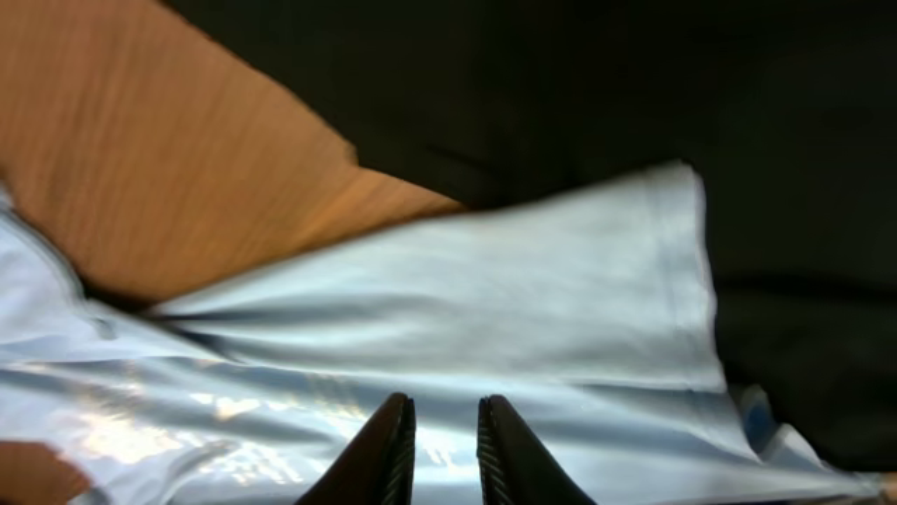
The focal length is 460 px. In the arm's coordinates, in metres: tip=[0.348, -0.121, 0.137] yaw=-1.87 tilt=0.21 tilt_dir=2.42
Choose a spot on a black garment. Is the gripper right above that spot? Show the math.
Black garment: at (496, 98)
Where the gripper would land: (473, 151)
Offset right in the image ≈ 0.008 m
Offset up in the image ≈ 0.024 m
Image right, in the arm's axes = (cos(yaw), sin(yaw)) = (cos(-1.87), sin(-1.87)) = (-0.295, -0.956)
Image up, in the arm's axes = (-sin(yaw), cos(yaw)) = (0.956, -0.295)
Move = offset right × image right + offset up × image up = 0.008 × (-0.295, -0.956) + 0.024 × (0.956, -0.295) = (0.021, -0.015) m
Target = tip + move = (0.348, -0.121) + (0.021, -0.015) = (0.369, -0.136) m
Distance to move = √(0.021² + (-0.015)²) = 0.026 m
Lined up (within 0.02 m)? 0.026 ≥ 0.02, so no
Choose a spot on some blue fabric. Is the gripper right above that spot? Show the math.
Blue fabric: at (537, 303)
Where the gripper would land: (473, 151)
Offset right in the image ≈ 0.037 m
Offset up in the image ≈ -0.080 m
Image right, in the arm's axes = (cos(yaw), sin(yaw)) = (cos(-1.87), sin(-1.87)) = (-0.295, -0.956)
Image up, in the arm's axes = (-sin(yaw), cos(yaw)) = (0.956, -0.295)
Move = offset right × image right + offset up × image up = 0.037 × (-0.295, -0.956) + (-0.080) × (0.956, -0.295) = (-0.087, -0.012) m
Target = tip + move = (0.348, -0.121) + (-0.087, -0.012) = (0.261, -0.133) m
Distance to move = √((-0.087)² + (-0.012)²) = 0.088 m
Lined up (within 0.02 m)? 0.088 ≥ 0.02, so no
